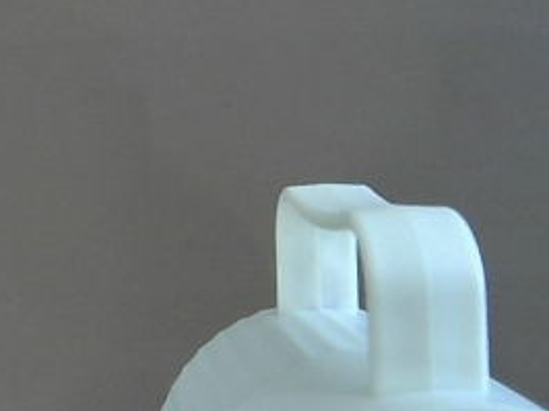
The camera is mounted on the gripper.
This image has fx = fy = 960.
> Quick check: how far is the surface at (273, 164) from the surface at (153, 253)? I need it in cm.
About 4.5 cm.
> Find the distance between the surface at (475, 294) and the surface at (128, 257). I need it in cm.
About 13.5 cm.
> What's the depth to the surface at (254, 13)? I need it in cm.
About 28.8 cm.
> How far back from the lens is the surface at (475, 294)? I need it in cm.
About 17.9 cm.
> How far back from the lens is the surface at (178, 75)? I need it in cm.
About 28.6 cm.
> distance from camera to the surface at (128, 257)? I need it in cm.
About 28.9 cm.
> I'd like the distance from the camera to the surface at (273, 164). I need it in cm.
About 29.2 cm.
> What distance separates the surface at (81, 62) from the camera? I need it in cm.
About 28.3 cm.
